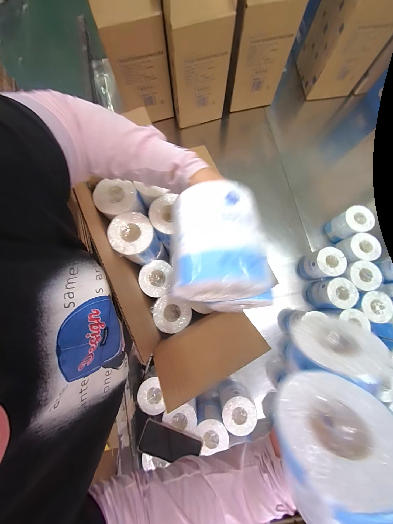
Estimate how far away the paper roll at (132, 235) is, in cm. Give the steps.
Endpoints: (119, 214), (147, 263)
Actual size ≈ 14.2 cm
Apparent size = sqrt((147 - 119)^2 + (263 - 214)^2) = 56 px
Focal length ≈ 180 px
Depth = focal length * actual size / apparent size = 180 * 14.2 / 56 = 45.6 cm
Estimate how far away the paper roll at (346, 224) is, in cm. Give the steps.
Endpoints: (324, 230), (373, 214)
Actual size ≈ 19.4 cm
Apparent size = sqrt((373 - 324)^2 + (230 - 214)^2) = 52 px
Depth = focal length * actual size / apparent size = 180 * 19.4 / 52 = 67.2 cm
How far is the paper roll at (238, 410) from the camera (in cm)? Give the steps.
Endpoints: (232, 379), (240, 436)
Actual size ≈ 18.1 cm
Apparent size = sqrt((240 - 232)^2 + (436 - 379)^2) = 58 px
Depth = focal length * actual size / apparent size = 180 * 18.1 / 58 = 56.2 cm
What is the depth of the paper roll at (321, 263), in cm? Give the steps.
Endpoints: (296, 268), (347, 261)
Actual size ≈ 18.5 cm
Apparent size = sqrt((347 - 296)^2 + (268 - 261)^2) = 51 px
Depth = focal length * actual size / apparent size = 180 * 18.5 / 51 = 65.3 cm
